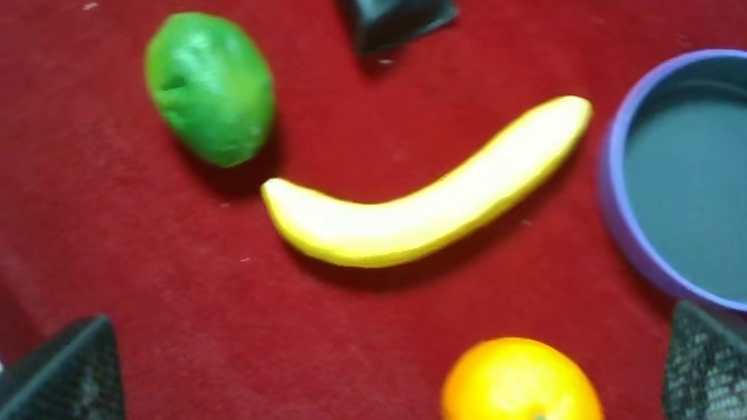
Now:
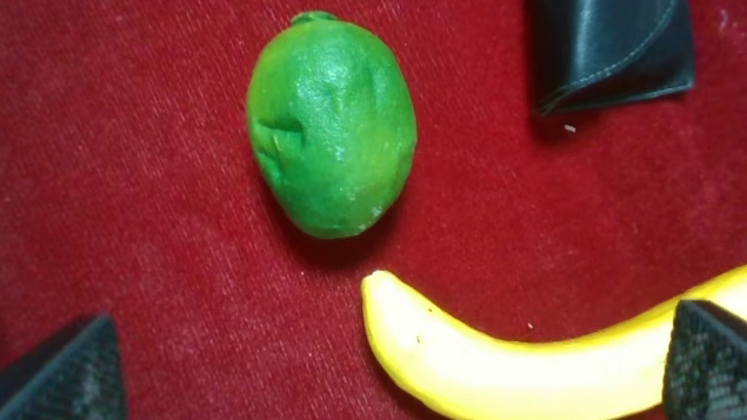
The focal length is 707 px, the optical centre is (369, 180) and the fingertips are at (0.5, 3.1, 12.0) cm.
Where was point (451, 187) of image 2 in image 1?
[316, 122]
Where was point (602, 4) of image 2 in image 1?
out of view
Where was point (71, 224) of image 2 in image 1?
[48, 212]
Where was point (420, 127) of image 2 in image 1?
[282, 87]
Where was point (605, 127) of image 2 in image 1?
[409, 55]
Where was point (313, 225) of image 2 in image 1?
[213, 149]
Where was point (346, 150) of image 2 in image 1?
[217, 86]
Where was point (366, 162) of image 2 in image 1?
[235, 93]
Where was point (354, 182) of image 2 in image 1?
[231, 109]
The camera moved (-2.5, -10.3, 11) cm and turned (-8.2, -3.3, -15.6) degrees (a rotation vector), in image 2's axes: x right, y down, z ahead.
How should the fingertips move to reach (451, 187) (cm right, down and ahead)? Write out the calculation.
Same point in image 1: (316, 122)
Lens distortion: small
Corrected for the turn = (316, 122) rotated by (8.2, 3.3, 15.6) degrees = (387, 13)
Parallax in y = 13 - 187 = -174 px
Pixels from centre = 13 - 180 = -167 px
Depth = (focal length * move down - pixels from centre * move ahead) / parallax = (707 * (-10.3) - (-167) * 11) / (-174) = (-7282.1 - (-1837)) / (-174) = -5445.1 / (-174) = 31.3 cm
Right of the camera = (x - centre x) * depth / focal length = (451 - 369) * 31.3 / 707 = 3.6 cm
Down from the camera = (y - centre y) * depth / focal length = (187 - 180) * 31.3 / 707 = 0.3 cm
Offset = (right, down, depth) - fingertips = (3.6, 0.3, 31.3) - (0.5, 3.1, 12.0) = (3.1, -2.8, 19.3) cm
Is that point where the fingertips would close? no
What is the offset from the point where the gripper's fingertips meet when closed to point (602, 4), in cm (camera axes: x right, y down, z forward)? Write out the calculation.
Same point in image 1: out of view, so can't triangulate
Estimated depth: about 27.4 cm
Right of the camera = (x - centre x) * depth / focal length = (602 - 369) * 27.4 / 707 = 9.0 cm
Down from the camera = (y - centre y) * depth / focal length = (4 - 180) * 27.4 / 707 = -6.8 cm
Offset = (right, down, depth) - fingertips = (9.0, -6.8, 27.4) - (0.5, 3.1, 12.0) = (8.5, -9.9, 15.4) cm
Is that point where the fingertips would close? no
